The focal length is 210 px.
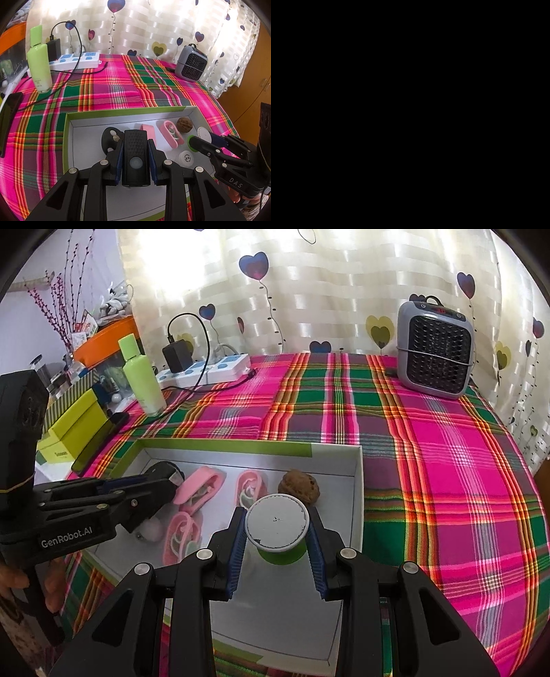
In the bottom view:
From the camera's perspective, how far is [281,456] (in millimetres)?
172

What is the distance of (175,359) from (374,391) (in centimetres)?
37.7

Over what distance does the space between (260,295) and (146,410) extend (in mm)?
322

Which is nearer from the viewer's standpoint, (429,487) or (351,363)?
(429,487)

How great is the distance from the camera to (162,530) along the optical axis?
160 millimetres

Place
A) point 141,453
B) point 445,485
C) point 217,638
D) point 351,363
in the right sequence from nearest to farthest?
point 217,638, point 445,485, point 141,453, point 351,363

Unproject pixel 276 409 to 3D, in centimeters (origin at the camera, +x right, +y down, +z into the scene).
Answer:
(0.5, -6.3, 26.0)

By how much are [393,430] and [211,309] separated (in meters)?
0.49

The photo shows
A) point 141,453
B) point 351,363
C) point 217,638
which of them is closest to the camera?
point 217,638

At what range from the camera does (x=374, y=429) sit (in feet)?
0.67

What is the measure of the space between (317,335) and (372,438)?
30.0 centimetres

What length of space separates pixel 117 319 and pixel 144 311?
79mm

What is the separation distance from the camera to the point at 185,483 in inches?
6.58

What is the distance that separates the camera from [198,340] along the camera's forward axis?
471mm

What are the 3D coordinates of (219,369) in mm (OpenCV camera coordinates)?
(-95, -160, 344)

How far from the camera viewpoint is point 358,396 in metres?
0.26

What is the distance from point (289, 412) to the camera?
25.2cm

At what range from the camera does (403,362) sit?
0.751ft

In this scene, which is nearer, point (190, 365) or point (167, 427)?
point (167, 427)

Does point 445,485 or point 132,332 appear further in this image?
point 132,332

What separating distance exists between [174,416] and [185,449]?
137 millimetres

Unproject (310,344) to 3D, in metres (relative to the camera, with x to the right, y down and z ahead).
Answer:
(0.077, -0.239, 0.387)

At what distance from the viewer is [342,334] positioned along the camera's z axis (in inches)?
14.74
